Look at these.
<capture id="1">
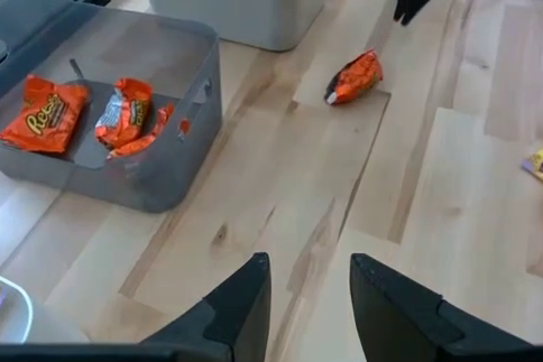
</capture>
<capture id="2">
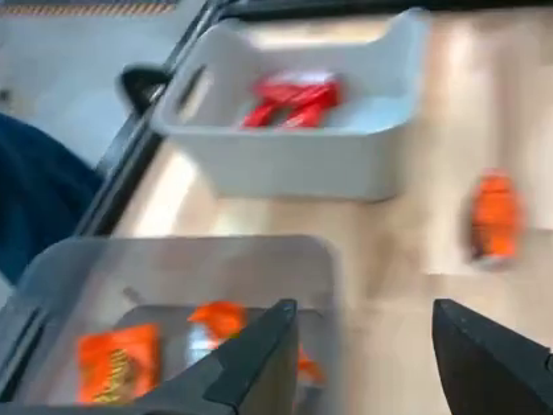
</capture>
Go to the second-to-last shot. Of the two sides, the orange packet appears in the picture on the left.
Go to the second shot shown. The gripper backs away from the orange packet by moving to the right.
